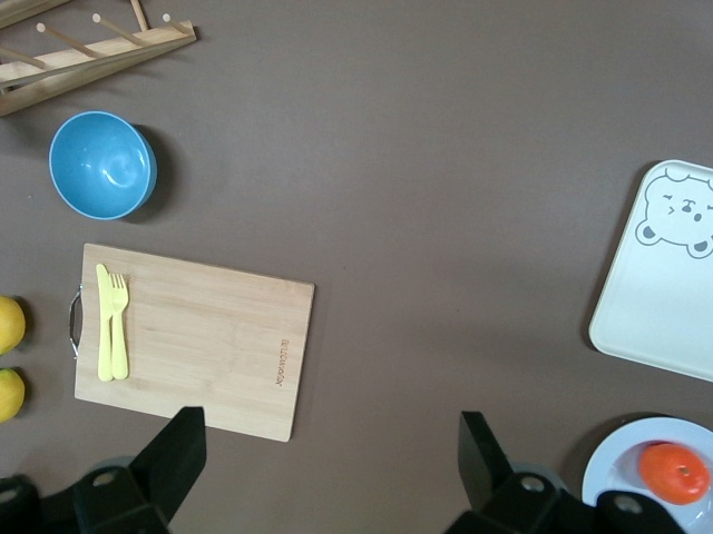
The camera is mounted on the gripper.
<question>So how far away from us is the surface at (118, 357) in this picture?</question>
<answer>62.0cm</answer>
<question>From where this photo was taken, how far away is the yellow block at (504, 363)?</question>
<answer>I can't see the yellow block here.</answer>
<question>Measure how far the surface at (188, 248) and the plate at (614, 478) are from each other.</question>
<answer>69.2cm</answer>
